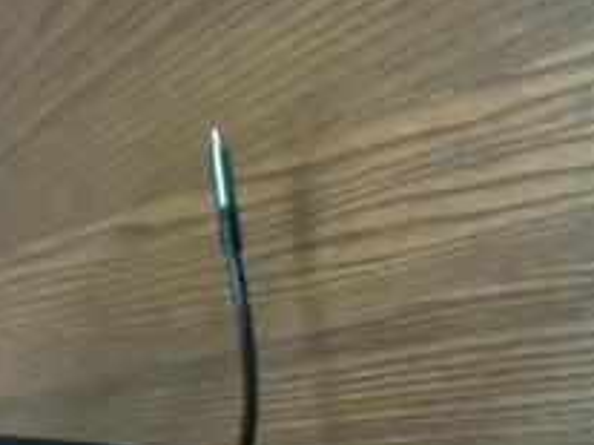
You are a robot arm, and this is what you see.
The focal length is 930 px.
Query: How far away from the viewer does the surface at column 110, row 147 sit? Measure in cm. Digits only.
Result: 45.8
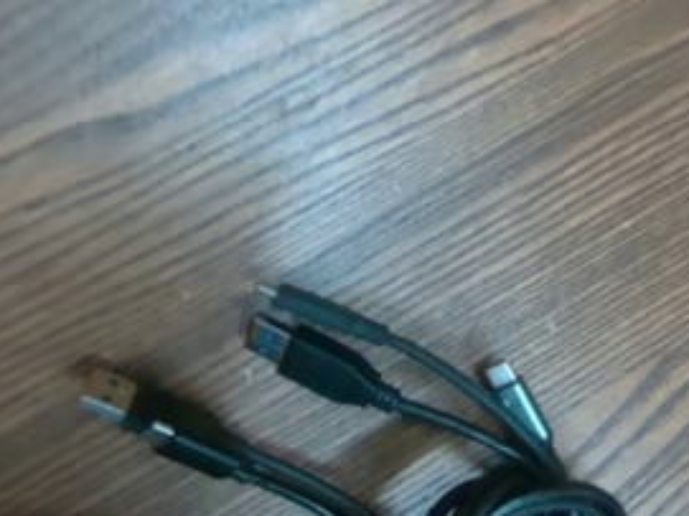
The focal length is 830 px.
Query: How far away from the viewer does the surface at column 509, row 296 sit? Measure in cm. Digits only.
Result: 26.5
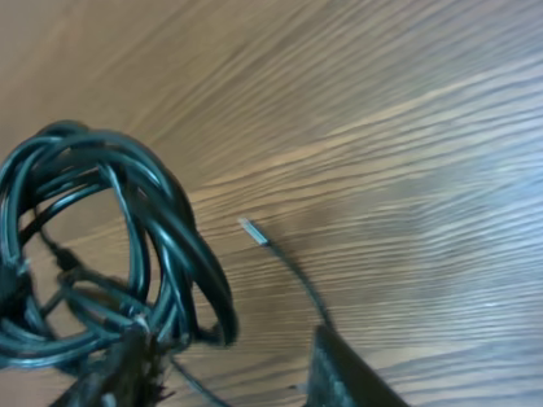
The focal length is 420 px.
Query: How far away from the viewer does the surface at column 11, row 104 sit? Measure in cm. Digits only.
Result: 73.9
